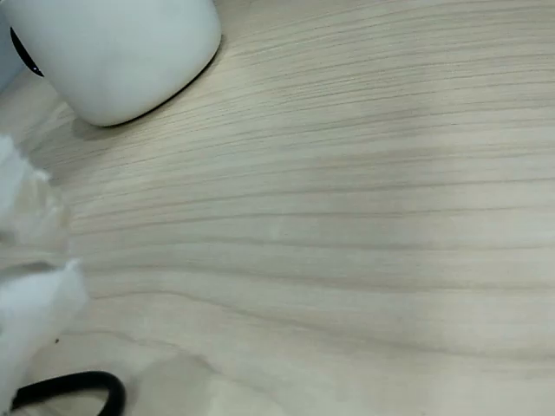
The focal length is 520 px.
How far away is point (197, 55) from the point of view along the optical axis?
0.658ft

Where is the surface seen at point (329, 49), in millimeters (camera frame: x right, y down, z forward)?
(10, -62, 178)

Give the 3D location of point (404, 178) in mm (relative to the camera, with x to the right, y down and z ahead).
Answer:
(24, -9, 117)

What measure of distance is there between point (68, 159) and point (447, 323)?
7.59 inches

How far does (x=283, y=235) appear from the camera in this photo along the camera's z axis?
0.121 m

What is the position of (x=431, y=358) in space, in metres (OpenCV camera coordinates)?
(0.023, 0.024, 0.084)

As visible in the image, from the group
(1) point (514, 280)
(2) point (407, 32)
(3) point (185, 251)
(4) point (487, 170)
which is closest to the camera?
(1) point (514, 280)

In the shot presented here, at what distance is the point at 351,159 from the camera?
0.425ft

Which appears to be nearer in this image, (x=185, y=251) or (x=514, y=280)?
(x=514, y=280)

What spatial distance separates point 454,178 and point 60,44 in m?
0.150

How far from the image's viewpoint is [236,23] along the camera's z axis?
24.2cm

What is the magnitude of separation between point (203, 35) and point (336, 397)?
16.5 cm

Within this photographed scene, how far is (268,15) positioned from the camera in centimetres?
23.1

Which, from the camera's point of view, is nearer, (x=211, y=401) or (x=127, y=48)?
(x=211, y=401)

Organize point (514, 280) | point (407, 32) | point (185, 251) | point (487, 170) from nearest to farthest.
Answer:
1. point (514, 280)
2. point (487, 170)
3. point (185, 251)
4. point (407, 32)

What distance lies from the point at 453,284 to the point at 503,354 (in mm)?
19

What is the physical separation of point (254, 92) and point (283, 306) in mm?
96

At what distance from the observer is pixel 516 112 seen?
0.383 ft

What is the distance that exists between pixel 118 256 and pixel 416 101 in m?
0.096

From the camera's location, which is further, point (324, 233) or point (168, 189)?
point (168, 189)

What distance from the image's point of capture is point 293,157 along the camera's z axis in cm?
14.0

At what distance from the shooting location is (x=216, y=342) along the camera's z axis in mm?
107

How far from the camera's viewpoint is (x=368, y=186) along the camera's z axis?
4.74 inches
